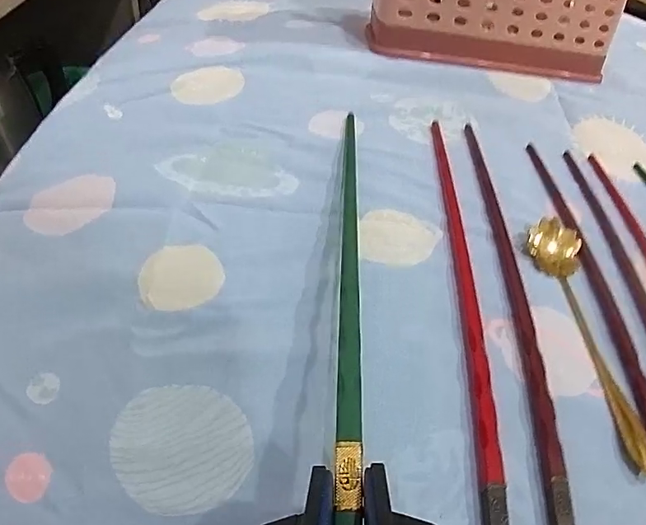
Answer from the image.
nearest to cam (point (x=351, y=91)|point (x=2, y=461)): point (x=2, y=461)
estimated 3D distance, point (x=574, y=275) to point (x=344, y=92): 171 millimeters
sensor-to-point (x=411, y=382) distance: 170 millimeters
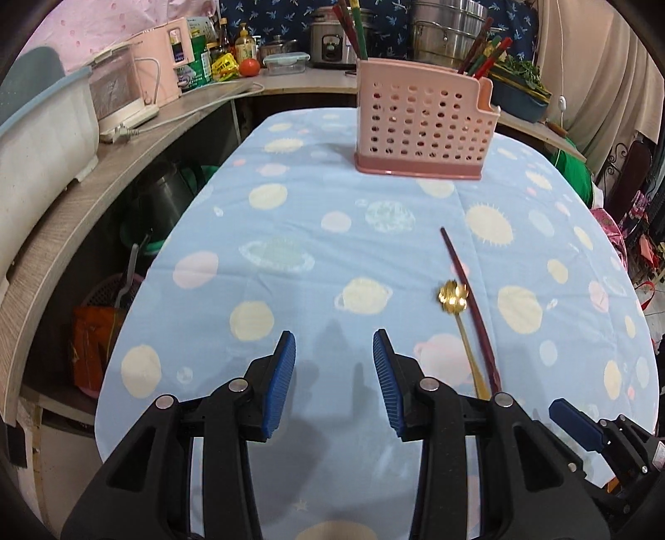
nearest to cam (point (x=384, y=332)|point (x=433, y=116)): point (x=384, y=332)
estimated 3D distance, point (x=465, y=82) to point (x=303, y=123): 319 millimeters
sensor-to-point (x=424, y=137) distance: 265 millimeters
